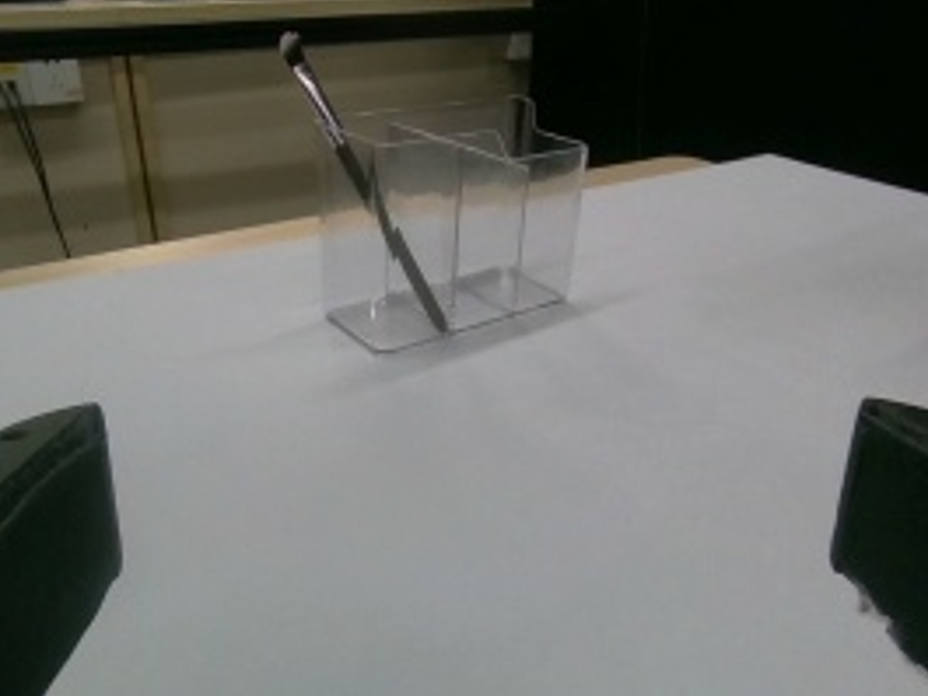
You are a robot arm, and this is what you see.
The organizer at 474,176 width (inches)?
5.1 in.
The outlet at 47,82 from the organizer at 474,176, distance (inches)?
47.8 in.
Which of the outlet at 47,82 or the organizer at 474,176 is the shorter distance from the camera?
The organizer.
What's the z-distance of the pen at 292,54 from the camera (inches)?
13.4 in.
